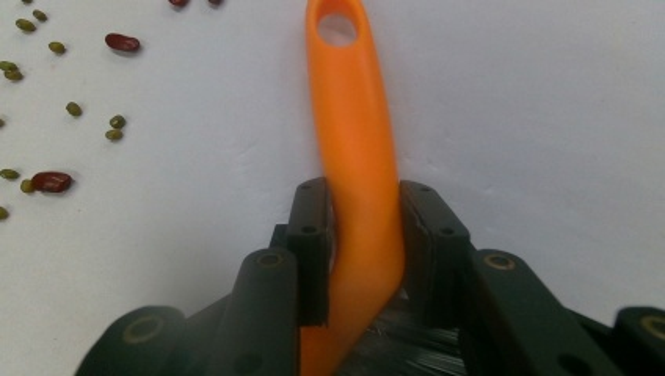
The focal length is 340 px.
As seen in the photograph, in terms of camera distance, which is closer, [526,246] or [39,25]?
[526,246]

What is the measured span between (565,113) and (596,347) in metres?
0.10

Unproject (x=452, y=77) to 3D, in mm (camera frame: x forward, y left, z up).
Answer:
(126, -45, 41)

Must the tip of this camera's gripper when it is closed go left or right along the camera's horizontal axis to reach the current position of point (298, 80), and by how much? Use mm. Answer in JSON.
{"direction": "left", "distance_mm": 21}

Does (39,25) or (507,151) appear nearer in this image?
(507,151)

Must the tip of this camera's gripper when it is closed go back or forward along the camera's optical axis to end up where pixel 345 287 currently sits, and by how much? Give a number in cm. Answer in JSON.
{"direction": "back", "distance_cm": 3.0}

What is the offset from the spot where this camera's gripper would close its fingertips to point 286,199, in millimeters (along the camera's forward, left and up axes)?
(1, 24, 2)

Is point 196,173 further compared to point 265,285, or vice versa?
point 196,173

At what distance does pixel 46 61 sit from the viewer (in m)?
0.13

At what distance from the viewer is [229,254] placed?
4.28 inches

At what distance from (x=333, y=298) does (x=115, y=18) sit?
0.14 meters

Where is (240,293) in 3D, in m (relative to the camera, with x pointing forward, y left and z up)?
(0.059, 0.016, -0.019)

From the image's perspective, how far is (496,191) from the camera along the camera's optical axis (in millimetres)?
113

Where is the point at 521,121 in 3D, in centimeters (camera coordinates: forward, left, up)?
(12.0, -6.7, 2.3)

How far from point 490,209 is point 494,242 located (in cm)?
1.1

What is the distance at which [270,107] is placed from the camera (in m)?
0.12

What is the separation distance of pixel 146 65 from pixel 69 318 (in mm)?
93

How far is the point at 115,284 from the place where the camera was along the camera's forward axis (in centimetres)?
10.7

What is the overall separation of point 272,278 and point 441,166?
7.6 cm

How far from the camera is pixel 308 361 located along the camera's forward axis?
79mm

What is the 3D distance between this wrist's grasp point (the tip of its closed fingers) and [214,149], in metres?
0.06

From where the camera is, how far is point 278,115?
0.404 feet

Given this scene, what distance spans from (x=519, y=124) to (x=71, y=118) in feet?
0.54

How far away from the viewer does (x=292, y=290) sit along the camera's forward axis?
0.195 ft

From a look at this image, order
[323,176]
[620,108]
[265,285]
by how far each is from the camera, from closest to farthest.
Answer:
[265,285], [323,176], [620,108]

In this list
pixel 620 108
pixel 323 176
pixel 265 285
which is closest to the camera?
pixel 265 285

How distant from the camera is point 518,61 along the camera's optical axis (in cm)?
12.7
